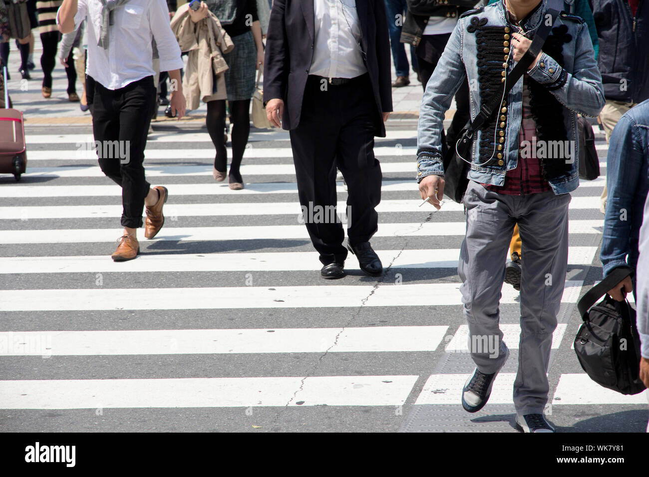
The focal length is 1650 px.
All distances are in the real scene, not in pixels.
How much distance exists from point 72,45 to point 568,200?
850 cm

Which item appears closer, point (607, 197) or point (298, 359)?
point (607, 197)

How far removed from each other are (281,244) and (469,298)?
21.5 ft

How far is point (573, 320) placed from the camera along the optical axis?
32.9 feet

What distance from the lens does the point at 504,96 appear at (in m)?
6.94

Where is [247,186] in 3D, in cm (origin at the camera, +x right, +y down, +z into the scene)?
(-83, -56, 1784)

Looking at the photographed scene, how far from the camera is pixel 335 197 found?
480 inches

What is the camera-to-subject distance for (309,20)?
11461mm

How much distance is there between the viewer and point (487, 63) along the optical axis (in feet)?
23.1

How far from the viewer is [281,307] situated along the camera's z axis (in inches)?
428

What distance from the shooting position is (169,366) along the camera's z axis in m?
9.12

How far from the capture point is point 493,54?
23.0ft

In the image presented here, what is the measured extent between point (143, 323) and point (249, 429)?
2991 mm

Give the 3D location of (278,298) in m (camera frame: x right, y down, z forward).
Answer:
(-0.31, 0.41, 11.21)

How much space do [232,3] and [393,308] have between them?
6777 millimetres

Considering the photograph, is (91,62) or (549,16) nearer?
(549,16)

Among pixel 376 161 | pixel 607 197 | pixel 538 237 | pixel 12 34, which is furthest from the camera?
pixel 12 34

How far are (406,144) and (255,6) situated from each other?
4810mm

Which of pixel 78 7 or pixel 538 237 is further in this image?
pixel 78 7

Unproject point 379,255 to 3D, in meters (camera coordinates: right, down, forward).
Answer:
(0.43, 0.14, 12.98)

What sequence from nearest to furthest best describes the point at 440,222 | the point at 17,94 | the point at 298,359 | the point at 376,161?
1. the point at 298,359
2. the point at 376,161
3. the point at 440,222
4. the point at 17,94

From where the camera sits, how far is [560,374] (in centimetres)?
859

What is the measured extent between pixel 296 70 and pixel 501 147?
4.79 metres
